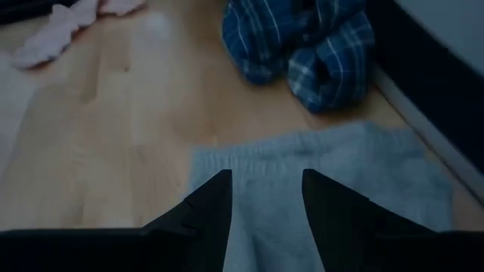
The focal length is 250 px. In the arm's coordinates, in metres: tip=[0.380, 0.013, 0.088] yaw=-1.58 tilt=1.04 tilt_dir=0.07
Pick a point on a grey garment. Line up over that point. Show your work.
Grey garment: pixel (370, 157)
Where the gripper would land: (272, 238)
Offset right in the picture ~ 0.085 m
Offset up in the picture ~ 0.060 m
Picture right, in the arm's axes = (cos(yaw), sin(yaw)) = (cos(-1.58), sin(-1.58)) = (-0.009, -1.000)
Picture up, in the arm's axes = (-sin(yaw), cos(yaw)) = (1.000, -0.009)
Move = offset right * picture right + offset up * picture up = 0.085 * (-0.009, -1.000) + 0.060 * (1.000, -0.009) = (0.059, -0.086) m
Goal = tip + move = (0.380, 0.013) + (0.059, -0.086) = (0.439, -0.073) m
Length of the move = sqrt(0.059**2 + (-0.086)**2) = 0.104 m
Lined up before the move (within 0.02 m)? 0.104 >= 0.02, so no
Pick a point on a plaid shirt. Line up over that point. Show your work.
Plaid shirt: pixel (305, 38)
Where the gripper would land: (272, 238)
Offset right in the picture ~ 0.045 m
Offset up in the picture ~ 0.177 m
Picture right, in the arm's axes = (cos(yaw), sin(yaw)) = (cos(-1.58), sin(-1.58)) = (-0.009, -1.000)
Picture up, in the arm's axes = (-sin(yaw), cos(yaw)) = (1.000, -0.009)
Move = offset right * picture right + offset up * picture up = 0.045 * (-0.009, -1.000) + 0.177 * (1.000, -0.009) = (0.177, -0.047) m
Goal = tip + move = (0.380, 0.013) + (0.177, -0.047) = (0.557, -0.034) m
Length of the move = sqrt(0.177**2 + (-0.047)**2) = 0.183 m
Lined up before the move (within 0.02 m)? 0.183 >= 0.02, so no
